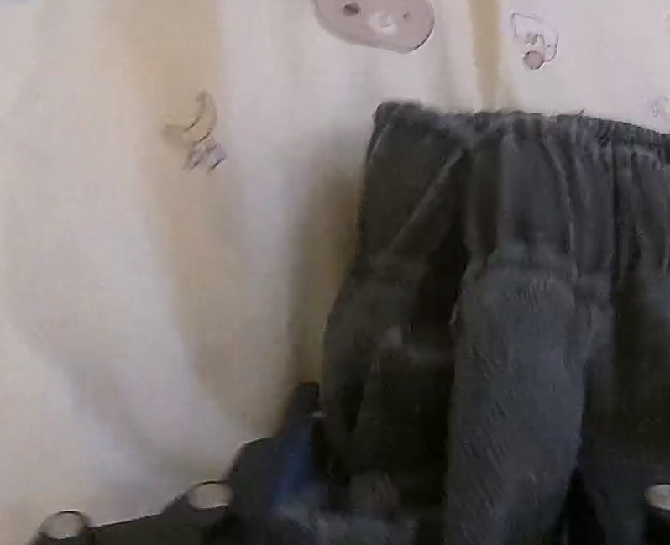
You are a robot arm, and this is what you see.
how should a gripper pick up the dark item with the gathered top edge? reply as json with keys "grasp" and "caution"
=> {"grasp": "pinch a fold near the gathered edge and lift slowly", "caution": "make sure the sheet underneath isn't caught too"}
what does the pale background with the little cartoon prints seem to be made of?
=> soft fabric, maybe cotton
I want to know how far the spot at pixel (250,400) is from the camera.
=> 10.9 centimeters
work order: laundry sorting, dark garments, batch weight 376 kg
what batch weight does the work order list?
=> the work order lists a batch weight of 376 kg.
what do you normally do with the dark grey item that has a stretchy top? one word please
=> wear
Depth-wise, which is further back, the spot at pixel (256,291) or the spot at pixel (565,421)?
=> the spot at pixel (256,291)
